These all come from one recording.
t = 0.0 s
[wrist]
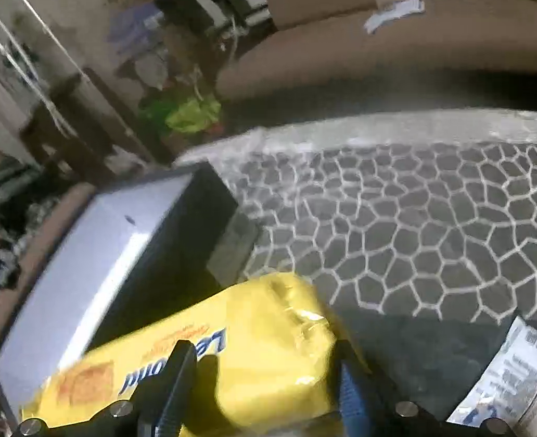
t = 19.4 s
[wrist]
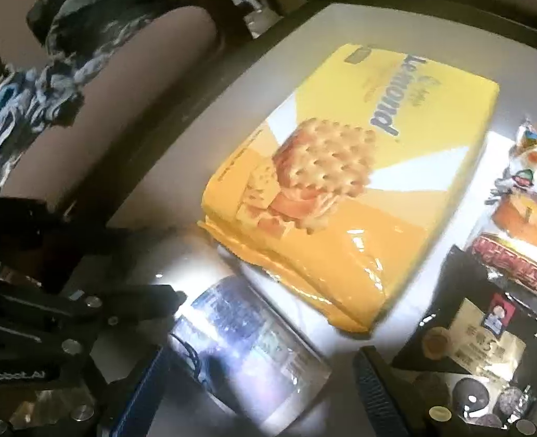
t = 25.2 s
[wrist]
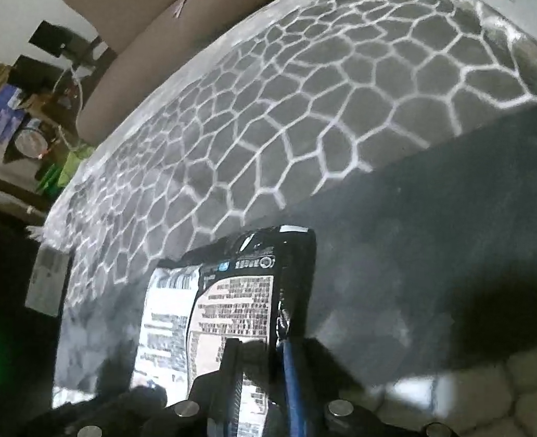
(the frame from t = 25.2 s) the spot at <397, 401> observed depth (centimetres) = 9
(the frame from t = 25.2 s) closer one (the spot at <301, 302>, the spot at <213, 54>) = spot at <301, 302>
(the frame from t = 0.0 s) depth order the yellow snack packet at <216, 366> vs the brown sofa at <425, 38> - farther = brown sofa
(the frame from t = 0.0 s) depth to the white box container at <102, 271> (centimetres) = 48
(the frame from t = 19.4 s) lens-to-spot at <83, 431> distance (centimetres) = 6
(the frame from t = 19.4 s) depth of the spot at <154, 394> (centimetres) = 9
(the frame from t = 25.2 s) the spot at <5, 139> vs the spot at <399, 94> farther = spot at <5, 139>
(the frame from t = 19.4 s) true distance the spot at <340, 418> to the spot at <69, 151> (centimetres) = 69
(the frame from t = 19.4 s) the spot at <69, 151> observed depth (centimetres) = 59
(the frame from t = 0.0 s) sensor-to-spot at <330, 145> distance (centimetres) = 46
